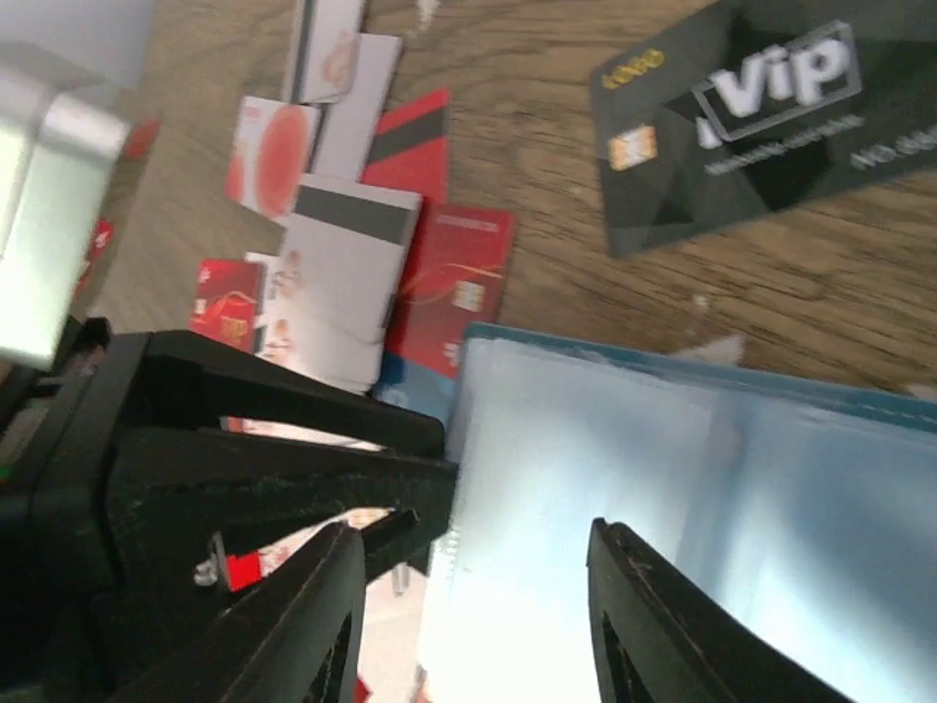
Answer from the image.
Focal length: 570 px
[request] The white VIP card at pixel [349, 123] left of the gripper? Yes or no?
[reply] yes
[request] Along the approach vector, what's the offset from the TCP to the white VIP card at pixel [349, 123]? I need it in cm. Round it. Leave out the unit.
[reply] 18
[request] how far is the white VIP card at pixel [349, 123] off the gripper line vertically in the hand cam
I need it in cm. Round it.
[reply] up 6
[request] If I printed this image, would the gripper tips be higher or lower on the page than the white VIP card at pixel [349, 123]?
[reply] lower
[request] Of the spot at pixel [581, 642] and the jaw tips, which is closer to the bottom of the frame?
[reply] the spot at pixel [581, 642]
